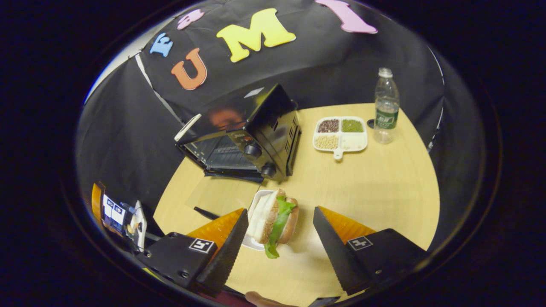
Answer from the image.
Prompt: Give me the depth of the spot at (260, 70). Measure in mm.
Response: About 539mm

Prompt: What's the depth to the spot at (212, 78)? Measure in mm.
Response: About 619mm

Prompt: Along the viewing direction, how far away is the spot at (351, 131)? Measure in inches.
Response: About 14.0in

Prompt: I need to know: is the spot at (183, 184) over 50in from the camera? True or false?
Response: False

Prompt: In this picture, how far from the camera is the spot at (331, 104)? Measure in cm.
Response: About 59.6cm

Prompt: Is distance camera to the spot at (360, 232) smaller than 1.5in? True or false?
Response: False

